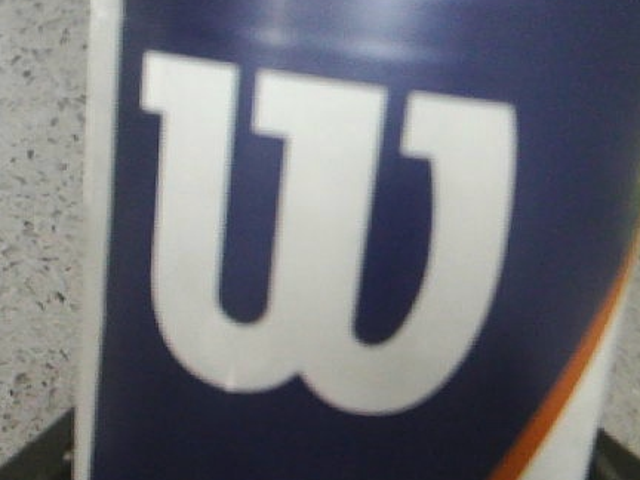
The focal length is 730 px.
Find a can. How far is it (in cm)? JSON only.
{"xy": [374, 125], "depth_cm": 6.4}
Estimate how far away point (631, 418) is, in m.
0.264
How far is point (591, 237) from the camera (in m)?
0.072
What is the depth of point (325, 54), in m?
0.063
